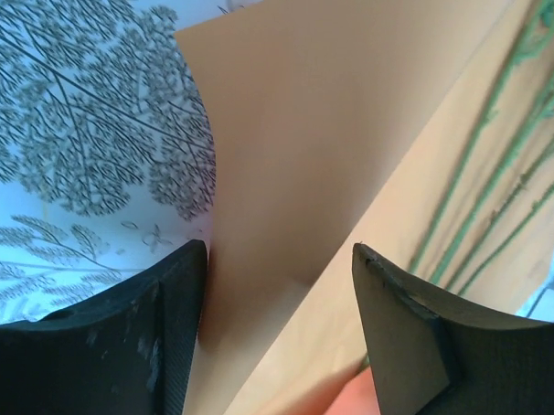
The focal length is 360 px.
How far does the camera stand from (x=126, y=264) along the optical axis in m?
0.15

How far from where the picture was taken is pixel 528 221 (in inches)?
16.60

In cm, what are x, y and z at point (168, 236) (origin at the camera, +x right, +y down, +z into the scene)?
(-4.7, 1.3, 15.6)

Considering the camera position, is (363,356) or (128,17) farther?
(363,356)

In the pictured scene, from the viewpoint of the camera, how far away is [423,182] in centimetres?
25.7

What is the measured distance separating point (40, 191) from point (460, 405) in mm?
134

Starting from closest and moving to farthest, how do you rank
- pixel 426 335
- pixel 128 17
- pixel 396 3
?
1. pixel 426 335
2. pixel 128 17
3. pixel 396 3

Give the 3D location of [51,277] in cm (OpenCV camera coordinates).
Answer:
(-8.5, 2.6, 13.4)

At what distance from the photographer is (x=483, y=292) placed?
16.76 inches

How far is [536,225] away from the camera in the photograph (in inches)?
17.45

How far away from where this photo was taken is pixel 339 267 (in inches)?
9.36

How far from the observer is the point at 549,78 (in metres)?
0.31

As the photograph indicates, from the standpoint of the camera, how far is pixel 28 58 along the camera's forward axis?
10.5 centimetres

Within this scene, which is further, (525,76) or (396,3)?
(525,76)

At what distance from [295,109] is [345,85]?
26 millimetres

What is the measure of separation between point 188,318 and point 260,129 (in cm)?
8.0

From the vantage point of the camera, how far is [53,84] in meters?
0.11

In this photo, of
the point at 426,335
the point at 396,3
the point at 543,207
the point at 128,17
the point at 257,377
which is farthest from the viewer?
the point at 543,207

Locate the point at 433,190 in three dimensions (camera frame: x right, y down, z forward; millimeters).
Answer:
(118, -13, 269)

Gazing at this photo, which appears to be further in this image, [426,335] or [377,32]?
[377,32]

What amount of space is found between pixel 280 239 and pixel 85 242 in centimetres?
8.3

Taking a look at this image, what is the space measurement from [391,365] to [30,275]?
0.13 m
